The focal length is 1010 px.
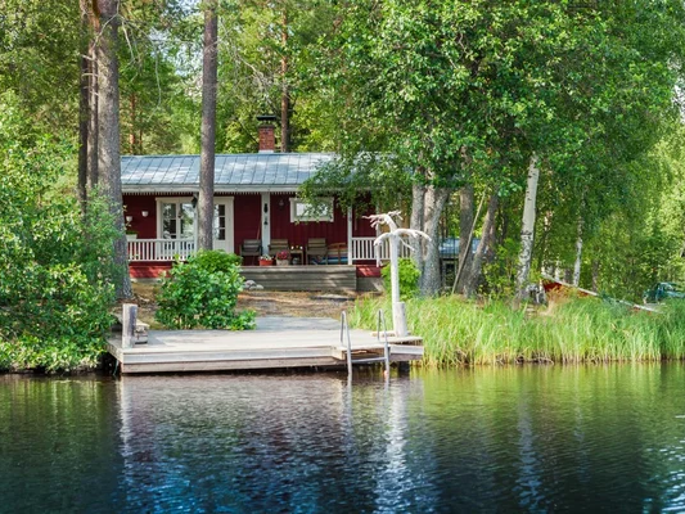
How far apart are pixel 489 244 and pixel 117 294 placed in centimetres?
1021

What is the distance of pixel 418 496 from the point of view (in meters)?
8.99

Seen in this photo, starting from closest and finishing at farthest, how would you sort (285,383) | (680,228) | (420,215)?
(285,383)
(420,215)
(680,228)

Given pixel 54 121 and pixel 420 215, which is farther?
pixel 54 121

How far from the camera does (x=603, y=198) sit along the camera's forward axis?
2320cm

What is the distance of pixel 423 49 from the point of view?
779 inches

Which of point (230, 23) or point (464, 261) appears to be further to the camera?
point (464, 261)

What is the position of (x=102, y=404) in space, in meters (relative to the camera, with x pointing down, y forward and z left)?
(2.03, 13.88, 3.31)

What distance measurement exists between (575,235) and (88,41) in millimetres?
15591

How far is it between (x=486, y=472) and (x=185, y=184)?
2088 centimetres

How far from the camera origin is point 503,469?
395 inches

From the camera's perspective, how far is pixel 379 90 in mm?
20703

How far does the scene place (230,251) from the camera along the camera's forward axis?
102 ft

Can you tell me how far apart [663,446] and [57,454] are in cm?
661

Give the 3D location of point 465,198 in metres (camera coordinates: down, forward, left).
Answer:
(-1.55, 26.64, -3.27)

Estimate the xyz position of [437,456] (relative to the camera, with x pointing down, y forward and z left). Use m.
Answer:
(2.10, 10.57, -1.00)

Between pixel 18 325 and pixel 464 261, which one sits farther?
pixel 464 261

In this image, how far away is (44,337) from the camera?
17066 mm

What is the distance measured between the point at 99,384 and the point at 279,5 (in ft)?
35.1

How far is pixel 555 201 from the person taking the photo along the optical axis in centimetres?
2511

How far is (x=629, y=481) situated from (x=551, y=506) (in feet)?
4.15

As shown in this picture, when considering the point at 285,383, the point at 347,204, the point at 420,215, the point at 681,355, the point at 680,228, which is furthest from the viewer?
the point at 680,228

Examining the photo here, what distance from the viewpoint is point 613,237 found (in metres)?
36.6
